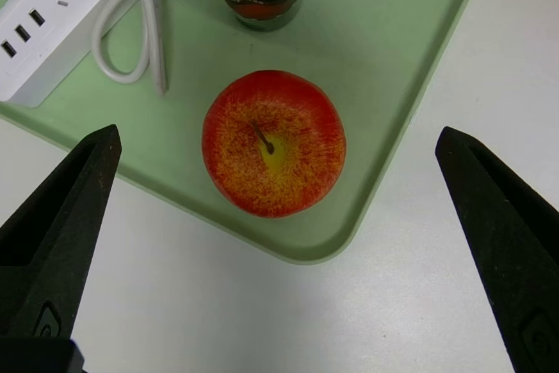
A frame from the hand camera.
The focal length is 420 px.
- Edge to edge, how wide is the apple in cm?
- 7.1 cm
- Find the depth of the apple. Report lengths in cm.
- 20.4 cm
